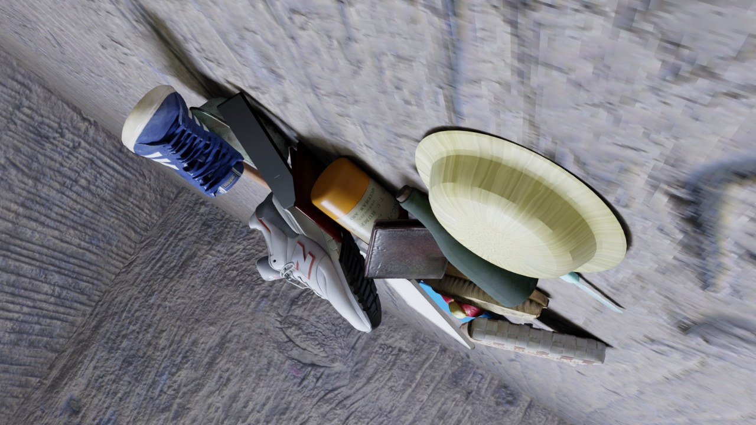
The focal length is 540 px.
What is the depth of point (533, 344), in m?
0.76
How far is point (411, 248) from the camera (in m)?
0.61
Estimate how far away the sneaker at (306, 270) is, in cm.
72.8
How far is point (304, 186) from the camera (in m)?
0.68
